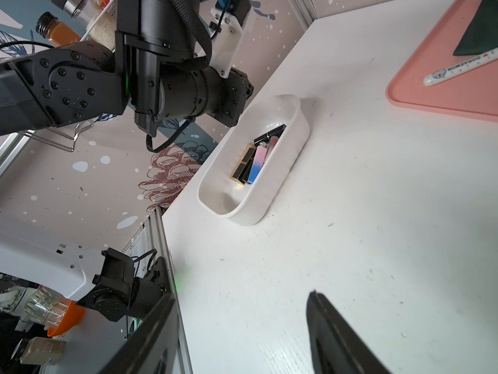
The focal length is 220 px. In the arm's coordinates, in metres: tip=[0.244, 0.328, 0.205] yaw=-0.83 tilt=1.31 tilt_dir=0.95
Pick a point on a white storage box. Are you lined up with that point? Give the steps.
White storage box: pixel (225, 197)
Going straight down, the gripper lands at: (372, 364)
Gap right in the picture ~ -0.194 m
Gap up in the picture ~ 0.282 m
Picture right, in the arm's axes = (cos(yaw), sin(yaw)) = (cos(-0.83), sin(-0.83)) = (0.675, -0.738)
Picture up, in the arm's axes = (-sin(yaw), cos(yaw)) = (0.738, 0.675)
Move = gap right * picture right + gap up * picture up = -0.194 * (0.675, -0.738) + 0.282 * (0.738, 0.675) = (0.077, 0.334) m
Target = tip + move = (0.244, 0.328) + (0.077, 0.334) = (0.321, 0.662) m
Distance to move = sqrt(0.077**2 + 0.334**2) = 0.343 m
Lined up (within 0.02 m)? 0.343 >= 0.02, so no
